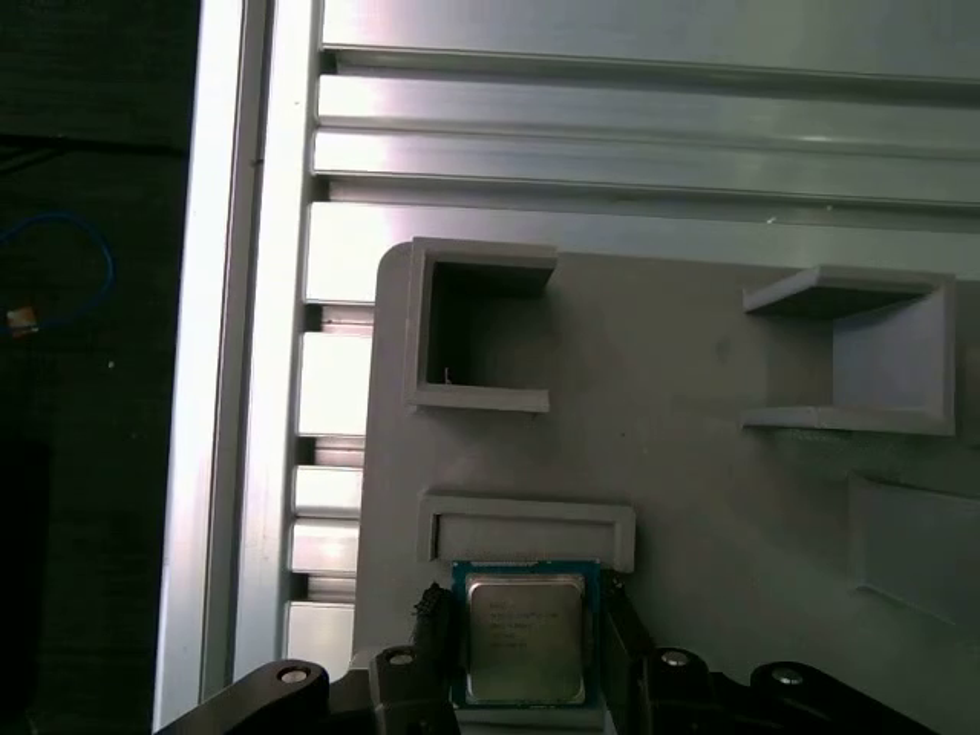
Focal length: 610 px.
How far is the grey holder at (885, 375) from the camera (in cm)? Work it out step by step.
True span: about 3.8 cm
Edges: (848, 430), (850, 269)
Span in the image = sqrt((850 - 848)^2 + (430 - 269)^2) = 161 px
Distance = focal length * true span / span in the image = 610 * 3.8 / 161 = 14.4 cm
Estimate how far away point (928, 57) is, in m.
0.192
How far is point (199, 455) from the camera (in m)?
0.180
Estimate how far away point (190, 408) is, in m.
0.181
